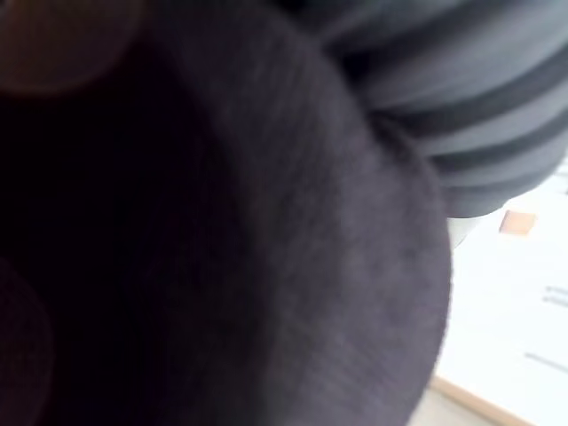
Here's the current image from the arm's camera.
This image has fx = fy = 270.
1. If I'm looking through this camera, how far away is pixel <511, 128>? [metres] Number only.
0.064
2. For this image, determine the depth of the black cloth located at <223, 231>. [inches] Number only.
2.4
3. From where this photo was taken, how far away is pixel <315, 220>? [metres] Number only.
0.063
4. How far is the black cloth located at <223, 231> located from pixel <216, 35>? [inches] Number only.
1.6
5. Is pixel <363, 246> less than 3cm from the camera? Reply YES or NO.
NO
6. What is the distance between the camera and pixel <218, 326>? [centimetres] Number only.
6.1
